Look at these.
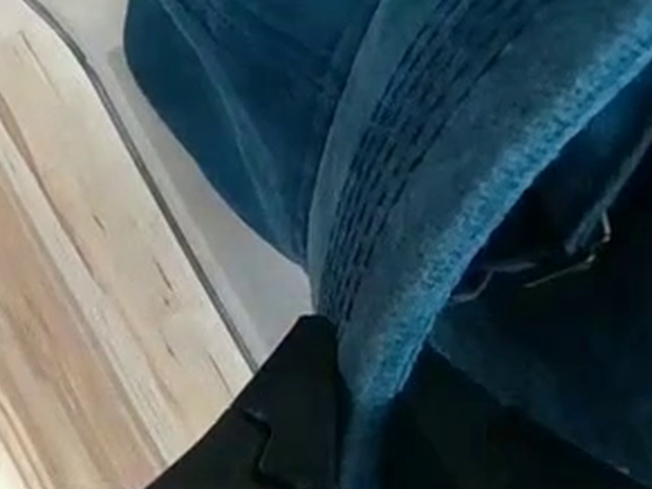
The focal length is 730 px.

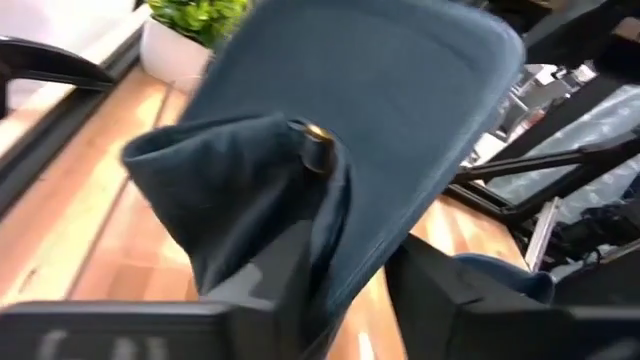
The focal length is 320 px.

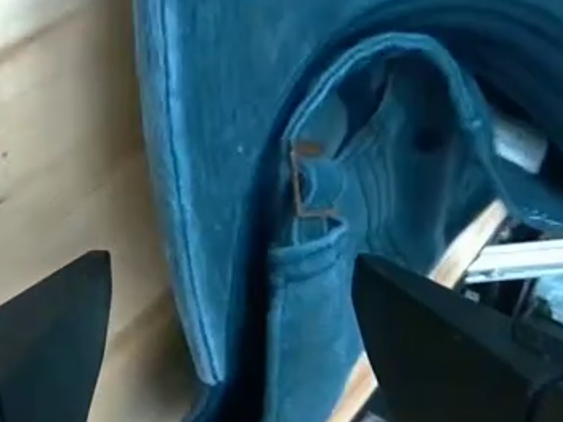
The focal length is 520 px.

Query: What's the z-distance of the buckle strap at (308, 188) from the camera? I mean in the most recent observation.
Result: About 5.0 inches
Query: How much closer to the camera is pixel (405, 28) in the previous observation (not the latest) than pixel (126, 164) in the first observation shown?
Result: 5.9 inches
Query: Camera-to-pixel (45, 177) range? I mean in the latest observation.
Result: About 3.7 inches
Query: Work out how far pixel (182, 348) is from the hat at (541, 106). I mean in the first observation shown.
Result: About 8.8 inches
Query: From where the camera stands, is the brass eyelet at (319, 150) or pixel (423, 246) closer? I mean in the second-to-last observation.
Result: Pixel (423, 246)
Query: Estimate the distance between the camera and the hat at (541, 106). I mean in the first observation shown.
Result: About 2.8 inches
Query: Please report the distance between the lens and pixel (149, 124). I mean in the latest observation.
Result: About 3.6 inches
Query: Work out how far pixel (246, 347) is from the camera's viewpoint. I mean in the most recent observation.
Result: About 5.1 inches
